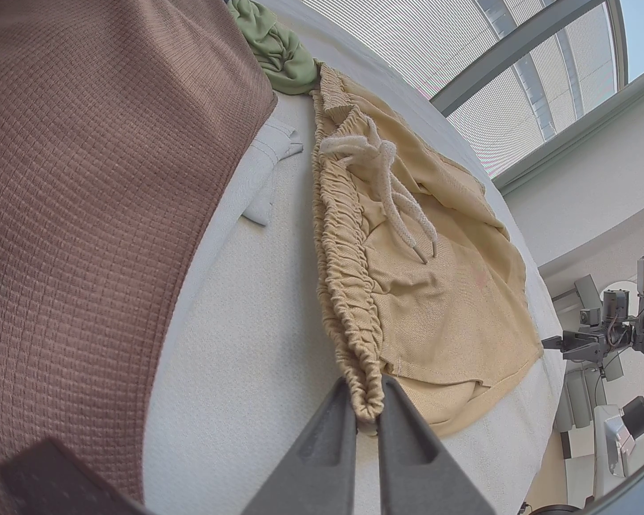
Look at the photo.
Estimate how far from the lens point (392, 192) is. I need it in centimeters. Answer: The image puts point (392, 192) at a depth of 14.7 centimeters.
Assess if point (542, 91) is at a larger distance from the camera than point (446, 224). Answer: Yes
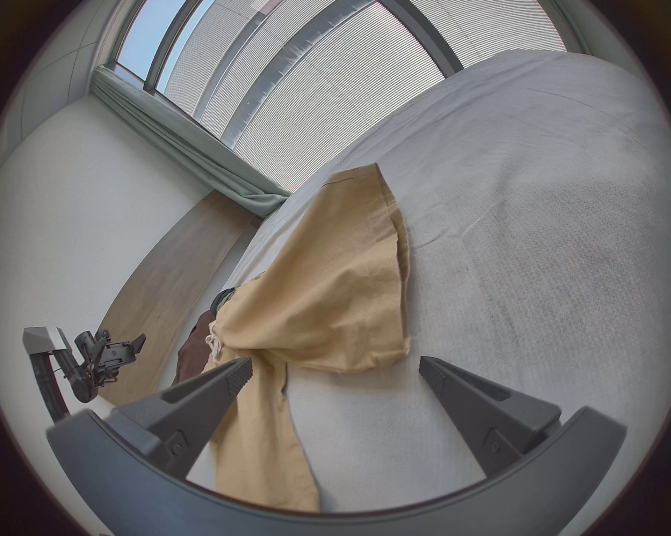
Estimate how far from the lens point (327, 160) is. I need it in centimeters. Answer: The image puts point (327, 160) at a depth of 108.6 centimeters.
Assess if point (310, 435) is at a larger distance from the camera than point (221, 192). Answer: No
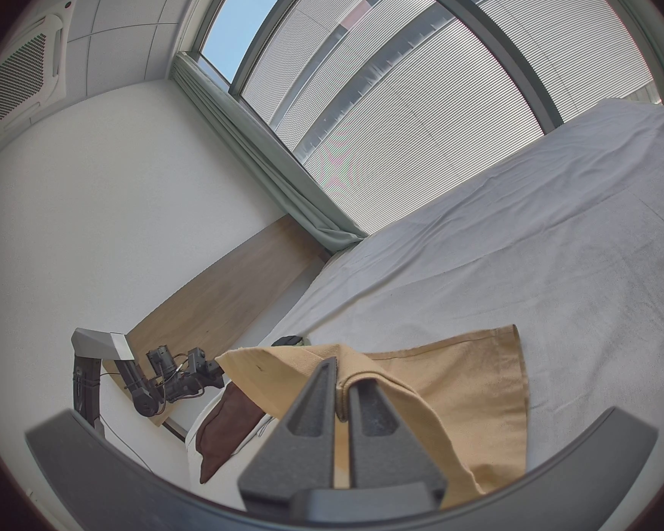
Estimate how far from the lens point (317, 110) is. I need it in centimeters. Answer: The image puts point (317, 110) at a depth of 106.3 centimeters.
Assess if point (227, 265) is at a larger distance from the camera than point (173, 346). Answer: Yes
